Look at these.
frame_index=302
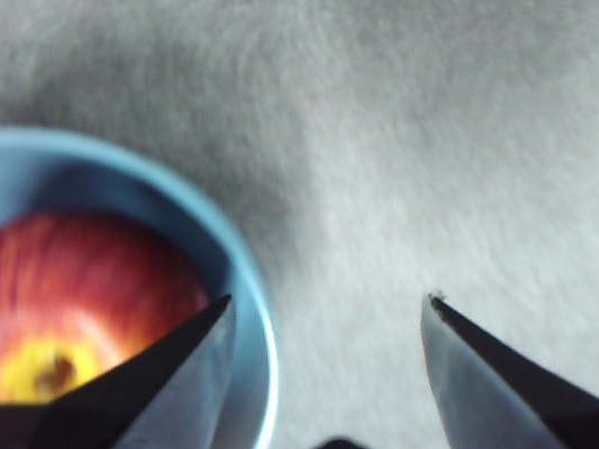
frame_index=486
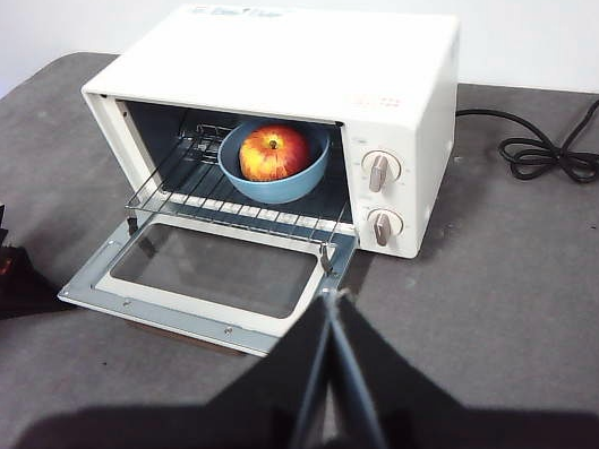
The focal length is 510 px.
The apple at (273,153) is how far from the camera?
approx. 51.5cm
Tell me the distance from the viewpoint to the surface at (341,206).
approx. 57.9cm
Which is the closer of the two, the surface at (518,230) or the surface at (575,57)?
the surface at (518,230)
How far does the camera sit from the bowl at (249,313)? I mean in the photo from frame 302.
approx. 15.8cm
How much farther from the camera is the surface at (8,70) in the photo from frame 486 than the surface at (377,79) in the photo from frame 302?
104.2cm
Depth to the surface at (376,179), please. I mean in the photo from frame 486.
approx. 45.5cm
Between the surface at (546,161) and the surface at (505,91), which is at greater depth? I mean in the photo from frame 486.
the surface at (505,91)
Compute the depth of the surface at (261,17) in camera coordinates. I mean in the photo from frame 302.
approx. 17.2cm
